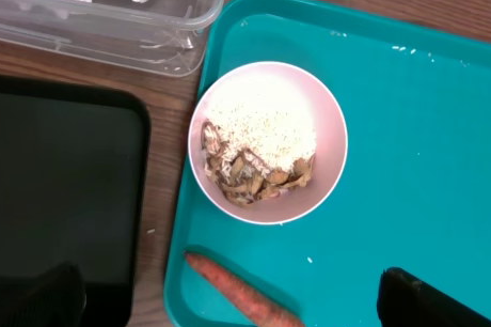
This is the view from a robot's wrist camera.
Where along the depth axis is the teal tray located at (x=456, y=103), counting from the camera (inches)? 12.8
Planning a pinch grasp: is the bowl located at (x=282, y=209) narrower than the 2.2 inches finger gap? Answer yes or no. no
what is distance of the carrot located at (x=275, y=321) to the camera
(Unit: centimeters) 28.6
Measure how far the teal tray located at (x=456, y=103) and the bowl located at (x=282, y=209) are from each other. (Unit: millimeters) 203
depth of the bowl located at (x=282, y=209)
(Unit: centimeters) 27.1
